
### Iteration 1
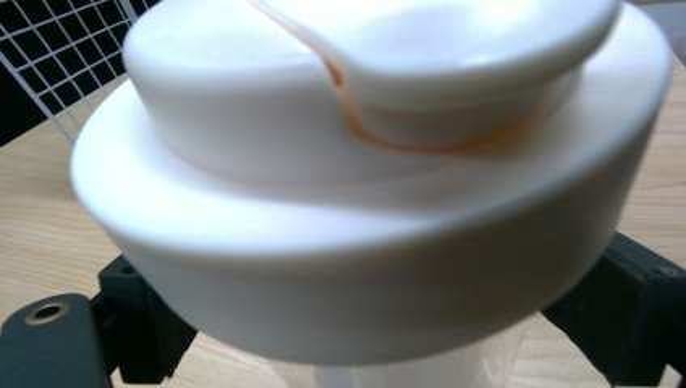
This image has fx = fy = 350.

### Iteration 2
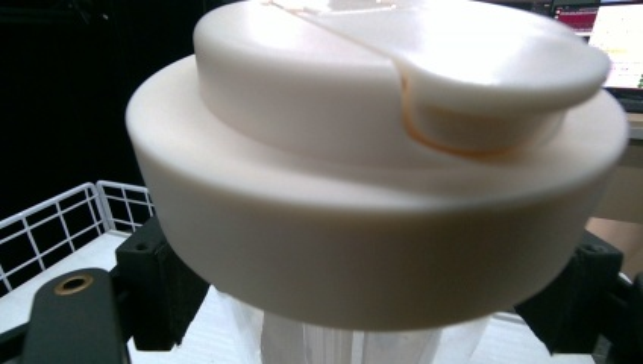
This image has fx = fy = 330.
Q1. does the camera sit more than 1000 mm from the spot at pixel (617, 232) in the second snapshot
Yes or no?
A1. yes

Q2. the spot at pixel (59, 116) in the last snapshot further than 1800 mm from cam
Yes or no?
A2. no

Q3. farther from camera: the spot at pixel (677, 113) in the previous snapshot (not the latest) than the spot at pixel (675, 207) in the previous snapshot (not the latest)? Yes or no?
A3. yes

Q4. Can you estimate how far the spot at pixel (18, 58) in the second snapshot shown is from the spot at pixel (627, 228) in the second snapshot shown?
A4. roughly 2474 mm

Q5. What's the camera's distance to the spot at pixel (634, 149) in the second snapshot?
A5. roughly 1250 mm

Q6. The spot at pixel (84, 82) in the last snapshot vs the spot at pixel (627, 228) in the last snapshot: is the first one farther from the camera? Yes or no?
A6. no

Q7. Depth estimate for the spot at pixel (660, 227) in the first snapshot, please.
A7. roughly 208 mm

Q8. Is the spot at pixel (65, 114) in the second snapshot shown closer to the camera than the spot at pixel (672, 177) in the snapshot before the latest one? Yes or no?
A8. no

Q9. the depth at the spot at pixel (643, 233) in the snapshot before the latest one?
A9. roughly 207 mm

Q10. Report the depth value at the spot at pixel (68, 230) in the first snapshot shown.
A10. roughly 322 mm

